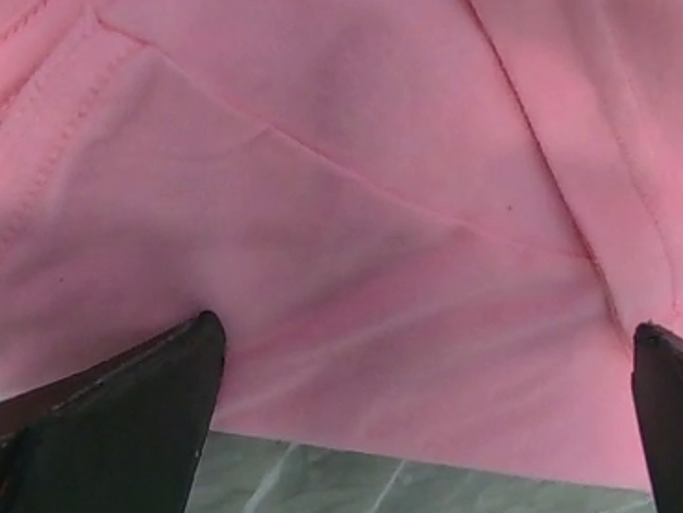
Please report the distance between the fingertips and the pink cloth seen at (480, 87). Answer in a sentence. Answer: The gap between the jaw tips and the pink cloth is about 5.3 cm.
